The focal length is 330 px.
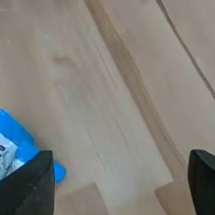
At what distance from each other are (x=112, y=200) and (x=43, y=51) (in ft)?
0.37

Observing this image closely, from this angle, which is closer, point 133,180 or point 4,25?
point 133,180

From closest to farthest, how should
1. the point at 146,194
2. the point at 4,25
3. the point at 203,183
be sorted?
the point at 203,183 → the point at 146,194 → the point at 4,25

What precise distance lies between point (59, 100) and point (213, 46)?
0.348ft

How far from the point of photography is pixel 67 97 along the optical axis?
0.23 meters

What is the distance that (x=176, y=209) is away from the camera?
192 millimetres

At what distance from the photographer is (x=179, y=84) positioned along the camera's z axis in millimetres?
210

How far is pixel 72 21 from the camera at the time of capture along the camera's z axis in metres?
0.24

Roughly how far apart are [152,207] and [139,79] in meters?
0.08

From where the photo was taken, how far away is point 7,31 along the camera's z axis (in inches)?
9.77

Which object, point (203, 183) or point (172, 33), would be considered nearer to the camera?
point (203, 183)

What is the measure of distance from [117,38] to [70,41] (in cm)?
3.4

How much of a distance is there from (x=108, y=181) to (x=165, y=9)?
0.12 metres

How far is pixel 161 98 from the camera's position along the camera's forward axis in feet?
0.69

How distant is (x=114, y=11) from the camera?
0.23 meters

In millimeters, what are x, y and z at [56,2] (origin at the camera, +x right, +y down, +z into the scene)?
(-38, -78, 245)

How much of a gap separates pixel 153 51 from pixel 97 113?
55 mm

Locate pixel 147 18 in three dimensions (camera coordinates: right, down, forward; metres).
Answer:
(0.027, -0.060, 0.226)

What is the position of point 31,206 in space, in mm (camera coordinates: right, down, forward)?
(-17, 22, 73)

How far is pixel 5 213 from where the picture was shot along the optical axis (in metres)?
0.06

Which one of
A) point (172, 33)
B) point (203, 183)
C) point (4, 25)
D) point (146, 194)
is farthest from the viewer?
point (4, 25)

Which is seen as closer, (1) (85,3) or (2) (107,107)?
(2) (107,107)

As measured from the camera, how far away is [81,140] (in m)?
0.21
